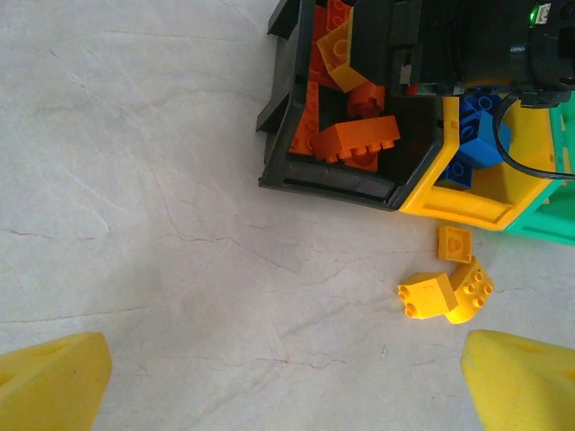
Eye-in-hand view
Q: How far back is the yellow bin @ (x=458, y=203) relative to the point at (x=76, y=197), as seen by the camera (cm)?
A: 6.8
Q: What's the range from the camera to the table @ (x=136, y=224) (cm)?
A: 24.2
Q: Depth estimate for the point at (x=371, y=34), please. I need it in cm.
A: 20.8
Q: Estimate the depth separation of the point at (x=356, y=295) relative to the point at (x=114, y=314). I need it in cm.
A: 6.9
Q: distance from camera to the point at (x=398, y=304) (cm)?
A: 31.1
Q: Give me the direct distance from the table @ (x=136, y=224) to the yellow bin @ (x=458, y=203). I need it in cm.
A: 25.7
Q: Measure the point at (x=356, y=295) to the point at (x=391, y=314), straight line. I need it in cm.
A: 3.9
